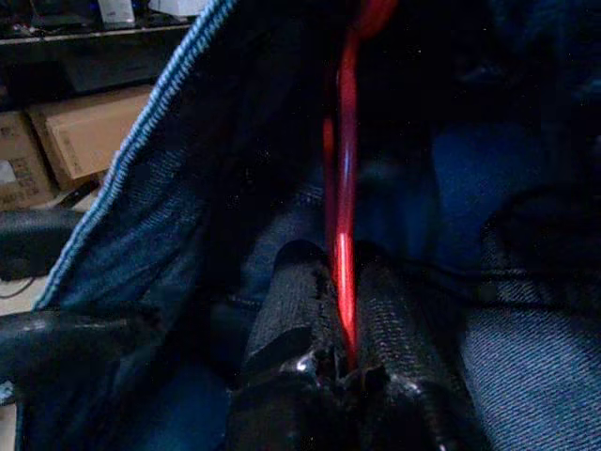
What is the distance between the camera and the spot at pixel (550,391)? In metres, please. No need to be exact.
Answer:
0.10 metres
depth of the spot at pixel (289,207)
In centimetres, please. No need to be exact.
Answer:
13 centimetres
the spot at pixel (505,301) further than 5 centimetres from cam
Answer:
yes
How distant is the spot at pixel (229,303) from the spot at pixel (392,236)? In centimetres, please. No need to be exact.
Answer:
7 centimetres
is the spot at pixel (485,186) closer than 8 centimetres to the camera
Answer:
no
